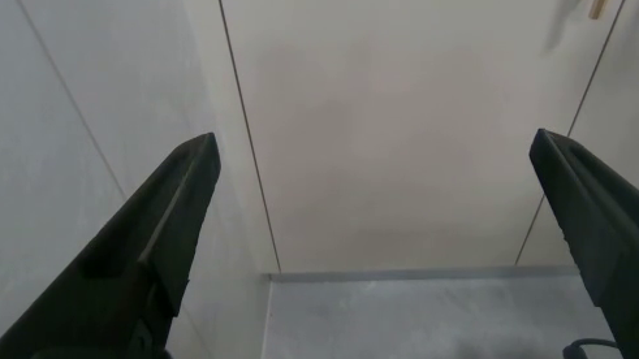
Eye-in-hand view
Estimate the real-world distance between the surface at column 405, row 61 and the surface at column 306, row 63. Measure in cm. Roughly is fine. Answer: The distance is about 10 centimetres.
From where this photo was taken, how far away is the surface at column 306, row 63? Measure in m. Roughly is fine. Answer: The surface at column 306, row 63 sits about 0.43 metres away.
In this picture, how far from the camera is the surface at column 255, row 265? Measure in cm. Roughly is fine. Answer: 67 centimetres, roughly.
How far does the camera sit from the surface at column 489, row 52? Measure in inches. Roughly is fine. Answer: Maybe 17 inches.
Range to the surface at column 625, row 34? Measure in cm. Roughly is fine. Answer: About 41 centimetres.
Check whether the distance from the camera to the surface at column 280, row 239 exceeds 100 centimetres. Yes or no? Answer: no
